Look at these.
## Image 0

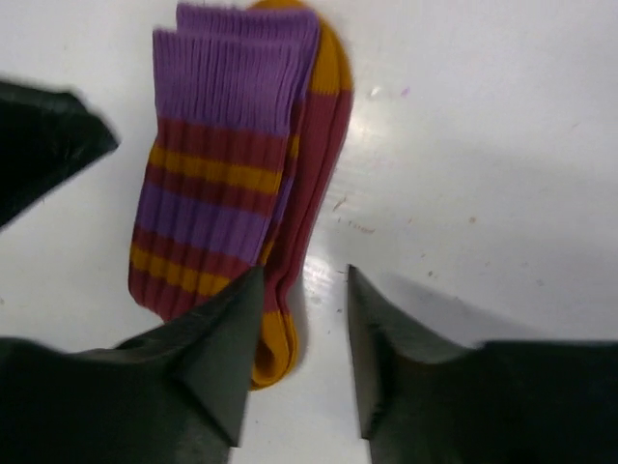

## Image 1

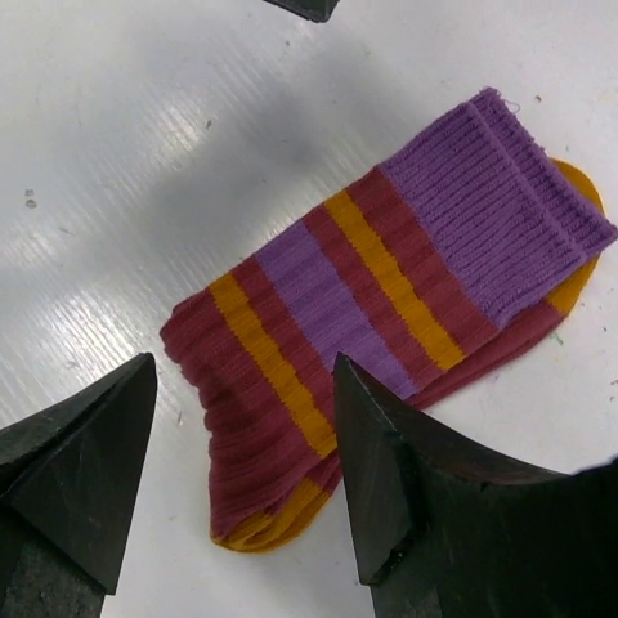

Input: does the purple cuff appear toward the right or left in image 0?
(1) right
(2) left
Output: (2) left
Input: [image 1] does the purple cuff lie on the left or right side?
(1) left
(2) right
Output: (2) right
